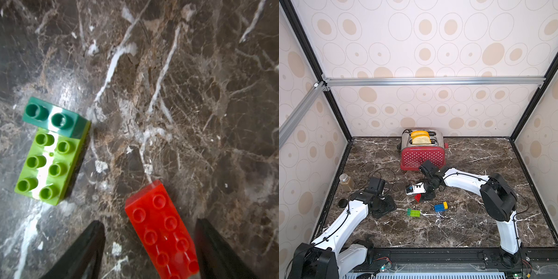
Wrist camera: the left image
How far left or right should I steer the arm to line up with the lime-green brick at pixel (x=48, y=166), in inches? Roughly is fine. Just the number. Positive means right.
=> -3
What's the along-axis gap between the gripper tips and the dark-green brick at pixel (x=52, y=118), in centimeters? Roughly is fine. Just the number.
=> 3
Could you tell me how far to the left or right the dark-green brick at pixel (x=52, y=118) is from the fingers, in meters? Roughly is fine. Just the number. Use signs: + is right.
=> -0.06
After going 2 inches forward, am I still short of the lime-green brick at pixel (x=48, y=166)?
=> No.
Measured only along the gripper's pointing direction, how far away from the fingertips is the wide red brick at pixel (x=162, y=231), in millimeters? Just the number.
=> 8
